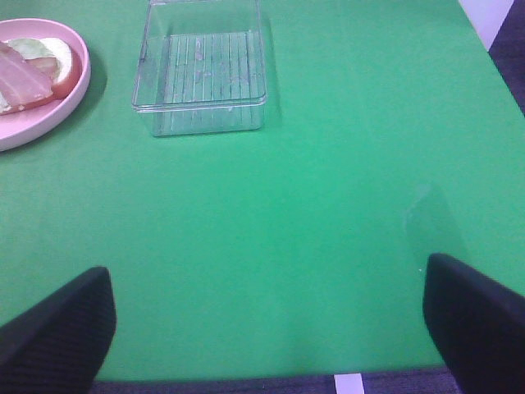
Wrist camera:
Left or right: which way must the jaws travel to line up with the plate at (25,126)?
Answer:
Left.
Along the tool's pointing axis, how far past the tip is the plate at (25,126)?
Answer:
33.8 cm.
